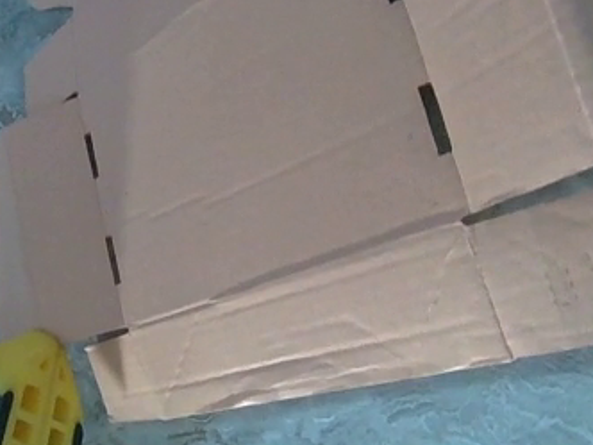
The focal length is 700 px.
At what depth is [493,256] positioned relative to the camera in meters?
0.189

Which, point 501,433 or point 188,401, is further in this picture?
point 188,401

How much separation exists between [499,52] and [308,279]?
0.090 metres

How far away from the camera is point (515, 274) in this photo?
18.6cm

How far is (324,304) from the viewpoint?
8.72 inches

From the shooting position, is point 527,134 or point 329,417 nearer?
point 527,134

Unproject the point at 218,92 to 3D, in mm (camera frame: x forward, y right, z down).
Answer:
(247, -28, -46)

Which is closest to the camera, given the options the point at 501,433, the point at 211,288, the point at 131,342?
the point at 501,433

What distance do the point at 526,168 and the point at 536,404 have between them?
0.065 m

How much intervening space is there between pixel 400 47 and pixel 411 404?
10.5 cm

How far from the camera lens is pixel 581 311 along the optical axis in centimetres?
17.8

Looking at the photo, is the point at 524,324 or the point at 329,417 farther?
the point at 329,417

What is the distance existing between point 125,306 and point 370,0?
152 mm

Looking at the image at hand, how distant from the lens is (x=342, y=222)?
0.217 m

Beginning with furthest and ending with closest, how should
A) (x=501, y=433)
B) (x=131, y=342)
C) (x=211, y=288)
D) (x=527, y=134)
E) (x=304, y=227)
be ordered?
(x=131, y=342), (x=211, y=288), (x=304, y=227), (x=501, y=433), (x=527, y=134)

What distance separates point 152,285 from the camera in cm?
26.9

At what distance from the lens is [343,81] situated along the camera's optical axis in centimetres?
21.5

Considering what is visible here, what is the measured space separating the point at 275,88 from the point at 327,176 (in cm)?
3.6

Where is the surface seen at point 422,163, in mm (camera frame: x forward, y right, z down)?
(197, 34, -16)

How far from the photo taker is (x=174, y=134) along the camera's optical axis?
26.1 centimetres

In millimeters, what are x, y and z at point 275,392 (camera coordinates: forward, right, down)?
(233, -7, 57)

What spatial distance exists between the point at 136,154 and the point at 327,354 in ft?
0.368

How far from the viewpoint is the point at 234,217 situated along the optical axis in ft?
0.803
